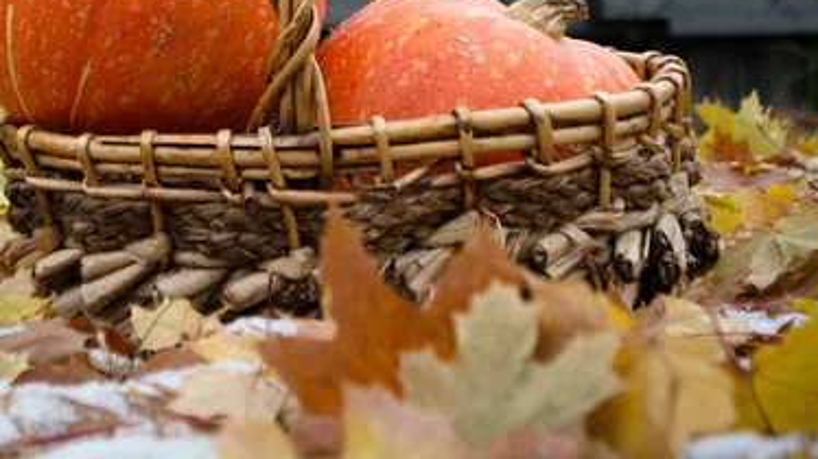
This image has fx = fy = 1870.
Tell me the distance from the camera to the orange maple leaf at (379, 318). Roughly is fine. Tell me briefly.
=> Somewhere near 87 cm.
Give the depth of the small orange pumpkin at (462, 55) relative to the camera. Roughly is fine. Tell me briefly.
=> Maybe 114 cm.
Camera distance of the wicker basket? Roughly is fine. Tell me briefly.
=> Around 107 cm.
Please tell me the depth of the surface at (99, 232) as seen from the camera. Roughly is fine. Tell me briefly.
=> Approximately 113 cm.
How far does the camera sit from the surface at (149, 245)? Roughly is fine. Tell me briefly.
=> That's 111 cm.
